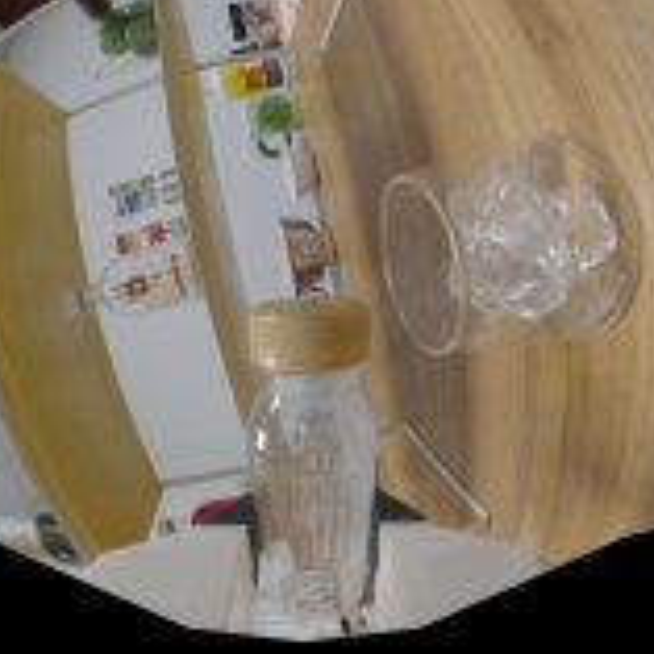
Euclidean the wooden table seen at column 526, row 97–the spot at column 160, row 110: 222 centimetres
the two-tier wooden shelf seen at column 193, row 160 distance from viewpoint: 16 centimetres
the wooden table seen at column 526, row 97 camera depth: 12 centimetres
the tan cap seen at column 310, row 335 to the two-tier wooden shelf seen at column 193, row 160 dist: 13 centimetres
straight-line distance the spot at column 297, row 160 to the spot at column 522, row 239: 55 centimetres
